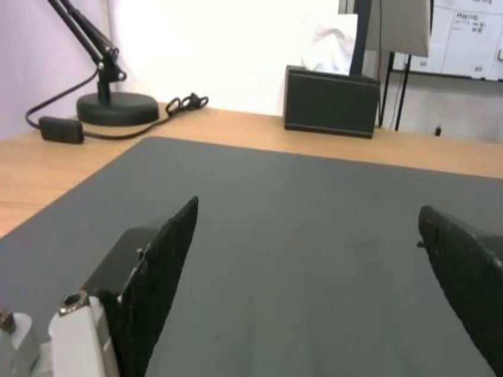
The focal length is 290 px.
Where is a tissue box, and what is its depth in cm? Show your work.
Position in the image: (327, 103)
Opposite edges: (285, 97), (377, 106)
Size in pixels = sqrt((377 - 285)**2 + (106 - 97)**2) = 92 px
Real size ~ 20.4 cm
Distance from the camera = focal length * real size / size in pixels = 290 * 20.4 / 92 = 64.3 cm
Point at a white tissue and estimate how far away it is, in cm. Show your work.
Position in the image: (327, 49)
Opposite edges: (304, 39), (354, 45)
Size in pixels = sqrt((354 - 304)**2 + (45 - 39)**2) = 50 px
Real size ~ 11.5 cm
Distance from the camera = focal length * real size / size in pixels = 290 * 11.5 / 50 = 66.7 cm
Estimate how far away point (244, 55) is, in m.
0.72
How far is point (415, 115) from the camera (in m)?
2.96
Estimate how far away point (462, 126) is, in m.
3.00
